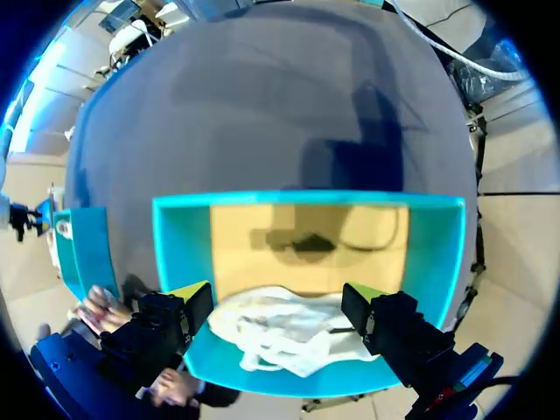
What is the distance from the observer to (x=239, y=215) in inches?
12.36

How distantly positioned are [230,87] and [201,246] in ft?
1.041

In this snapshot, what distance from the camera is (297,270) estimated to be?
0.304m

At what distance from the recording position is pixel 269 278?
0.311m

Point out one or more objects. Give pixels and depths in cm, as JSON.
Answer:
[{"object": "cardboard floor", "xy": [263, 236], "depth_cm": 30.9}]

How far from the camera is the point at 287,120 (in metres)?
0.297

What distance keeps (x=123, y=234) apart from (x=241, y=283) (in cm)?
36.2

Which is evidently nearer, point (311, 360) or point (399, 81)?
point (311, 360)

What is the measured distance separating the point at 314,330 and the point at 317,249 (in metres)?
0.132

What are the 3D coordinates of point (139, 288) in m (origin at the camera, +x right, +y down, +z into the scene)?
(-0.382, 0.204, 0.373)

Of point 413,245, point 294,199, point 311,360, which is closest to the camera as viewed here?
point 294,199

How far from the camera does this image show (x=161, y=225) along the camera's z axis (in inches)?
7.58

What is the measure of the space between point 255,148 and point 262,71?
18.1 centimetres

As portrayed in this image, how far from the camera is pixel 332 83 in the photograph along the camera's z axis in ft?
0.919

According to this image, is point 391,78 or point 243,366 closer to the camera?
point 243,366

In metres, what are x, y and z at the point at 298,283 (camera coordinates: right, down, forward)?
(0.035, 0.121, 0.304)

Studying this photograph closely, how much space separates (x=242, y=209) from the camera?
12.30 inches

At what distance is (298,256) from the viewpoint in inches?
11.91
